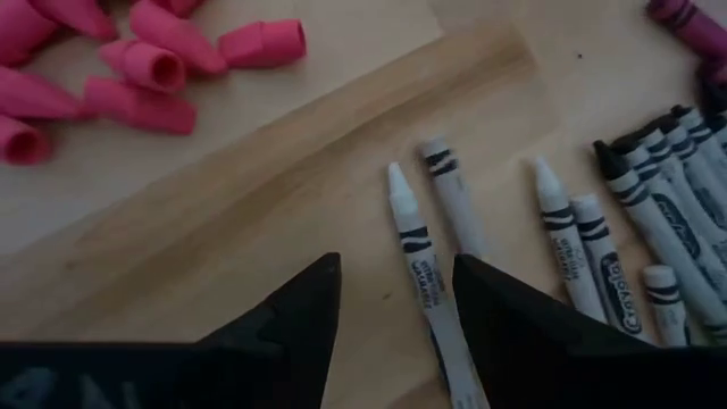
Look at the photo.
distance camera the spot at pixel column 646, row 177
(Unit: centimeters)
12.5 cm

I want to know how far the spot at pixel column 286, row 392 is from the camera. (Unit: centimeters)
5.6 cm

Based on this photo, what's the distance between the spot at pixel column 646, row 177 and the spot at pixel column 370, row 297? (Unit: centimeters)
10.3 cm

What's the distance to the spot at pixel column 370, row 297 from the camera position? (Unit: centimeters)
11.2 cm

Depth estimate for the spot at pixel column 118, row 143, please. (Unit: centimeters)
10.0 cm

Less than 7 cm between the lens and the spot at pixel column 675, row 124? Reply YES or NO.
NO

